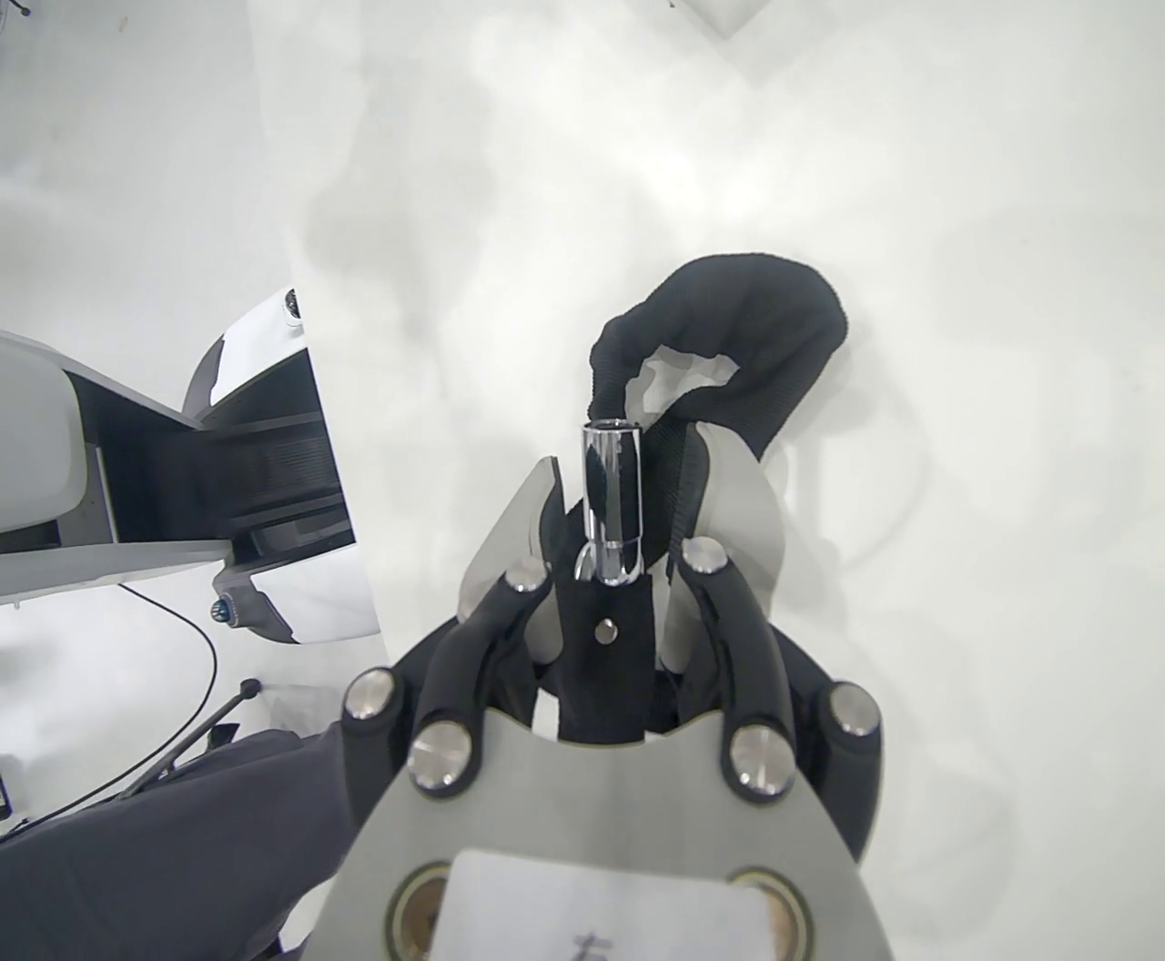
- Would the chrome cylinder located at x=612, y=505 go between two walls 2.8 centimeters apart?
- yes
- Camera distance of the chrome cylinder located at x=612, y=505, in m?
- about 0.107 meters
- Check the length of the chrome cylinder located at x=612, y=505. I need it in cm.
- about 4.2 centimeters
